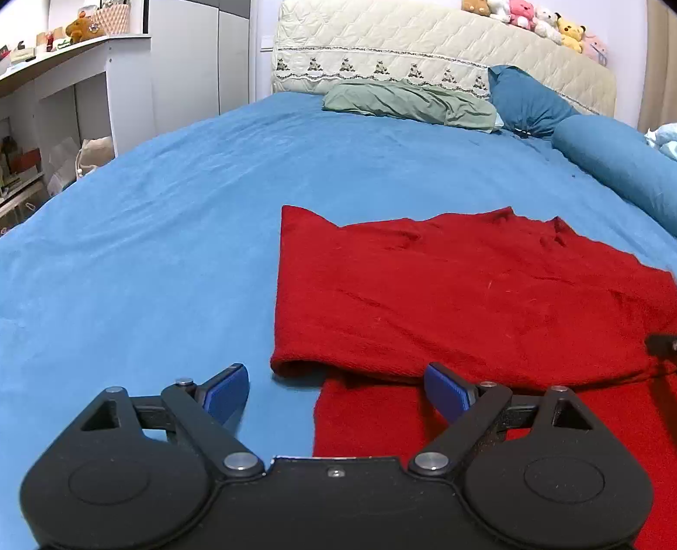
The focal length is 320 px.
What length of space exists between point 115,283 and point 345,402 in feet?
0.611

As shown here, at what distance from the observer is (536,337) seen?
0.163 metres

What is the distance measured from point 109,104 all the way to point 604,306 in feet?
3.083

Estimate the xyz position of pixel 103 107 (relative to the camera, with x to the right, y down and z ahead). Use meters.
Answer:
(-0.589, -0.434, 0.564)

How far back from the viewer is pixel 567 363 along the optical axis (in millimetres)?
143

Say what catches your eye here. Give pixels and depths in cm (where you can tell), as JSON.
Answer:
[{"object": "dark blue pillow", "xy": [526, 100], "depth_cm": 105.4}, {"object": "quilted headboard", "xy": [426, 46], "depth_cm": 115.0}, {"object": "red sweater", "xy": [469, 297], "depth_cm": 18.5}, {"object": "blue bed sheet", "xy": [166, 232], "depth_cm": 25.4}, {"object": "green pillow", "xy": [409, 105], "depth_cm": 95.4}, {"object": "blue bolster", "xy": [621, 167]}]

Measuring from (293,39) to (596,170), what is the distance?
1.373 m

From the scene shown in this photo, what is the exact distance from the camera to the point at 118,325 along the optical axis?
0.166m

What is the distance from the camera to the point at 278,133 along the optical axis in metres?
0.590

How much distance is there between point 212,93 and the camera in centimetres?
111.8

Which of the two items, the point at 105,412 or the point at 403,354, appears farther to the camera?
the point at 403,354

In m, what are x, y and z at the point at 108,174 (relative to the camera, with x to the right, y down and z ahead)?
(-0.338, -0.154, 0.367)

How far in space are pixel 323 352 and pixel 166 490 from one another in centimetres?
10.0

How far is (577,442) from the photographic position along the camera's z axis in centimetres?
5.2

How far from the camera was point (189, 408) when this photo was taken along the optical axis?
0.079 m

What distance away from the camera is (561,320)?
17.4 cm

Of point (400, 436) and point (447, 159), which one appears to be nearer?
point (400, 436)

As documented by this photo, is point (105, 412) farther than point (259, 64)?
No
